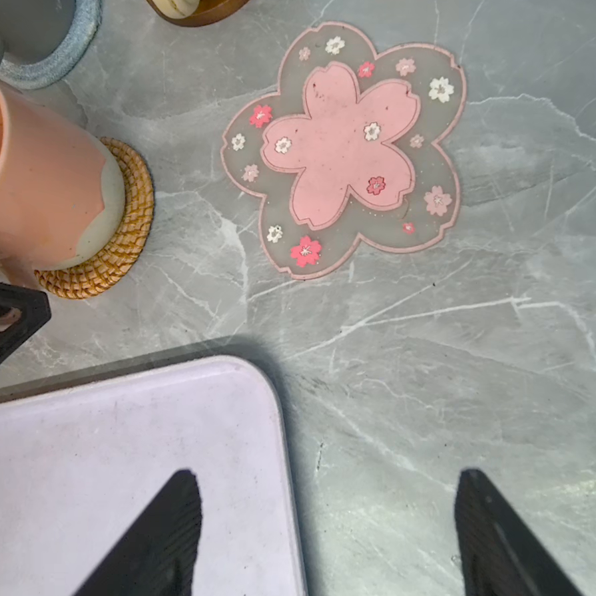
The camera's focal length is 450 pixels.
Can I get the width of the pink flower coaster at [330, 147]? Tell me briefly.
About 14.4 centimetres, judging by the image.
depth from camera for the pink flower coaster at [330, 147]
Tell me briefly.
The pink flower coaster at [330, 147] sits about 27.5 centimetres away.
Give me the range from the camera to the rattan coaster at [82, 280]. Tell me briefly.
30.0 centimetres, roughly.
